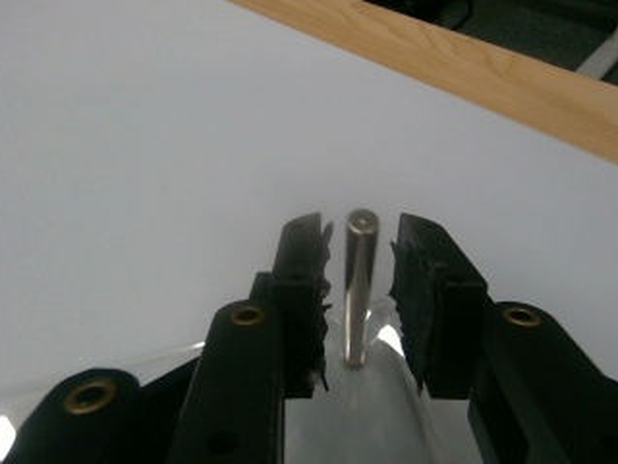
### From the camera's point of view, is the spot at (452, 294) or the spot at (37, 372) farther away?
The spot at (37, 372), I'd say.

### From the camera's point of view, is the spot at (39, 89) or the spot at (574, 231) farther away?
The spot at (39, 89), I'd say.

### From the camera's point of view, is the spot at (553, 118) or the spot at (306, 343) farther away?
The spot at (553, 118), I'd say.

